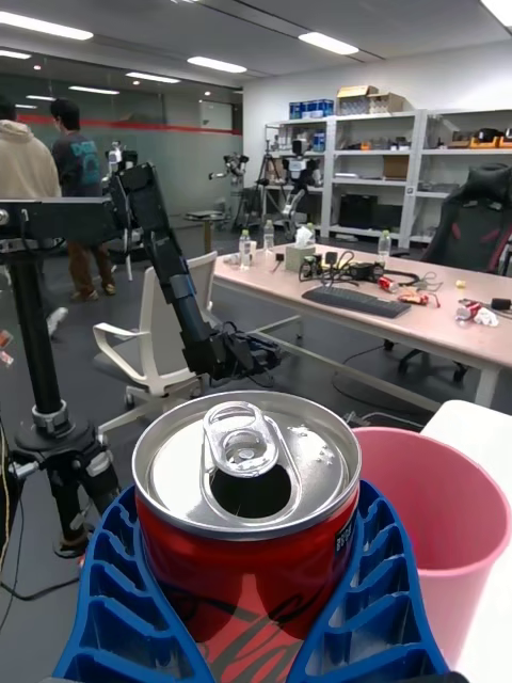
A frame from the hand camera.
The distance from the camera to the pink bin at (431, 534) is 39.8 centimeters.
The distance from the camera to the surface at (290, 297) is 186.2 centimeters.
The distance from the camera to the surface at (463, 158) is 613.9 centimeters.
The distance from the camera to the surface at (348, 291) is 188.8 centimeters.
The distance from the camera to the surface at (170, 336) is 183.0 centimeters.
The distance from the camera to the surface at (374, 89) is 637.6 centimeters.
